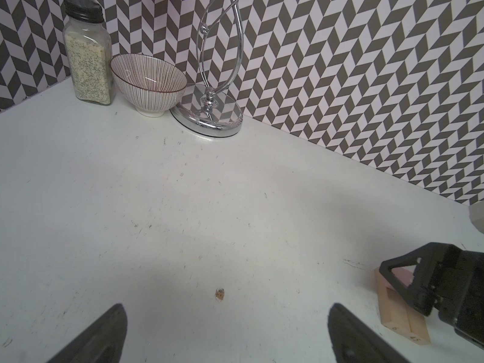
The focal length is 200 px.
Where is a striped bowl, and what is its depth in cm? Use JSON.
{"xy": [151, 81], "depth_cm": 37.4}
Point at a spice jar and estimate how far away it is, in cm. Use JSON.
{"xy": [88, 40], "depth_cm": 27.2}
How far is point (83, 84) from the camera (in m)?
0.309
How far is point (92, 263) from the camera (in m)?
0.192
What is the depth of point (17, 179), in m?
0.220
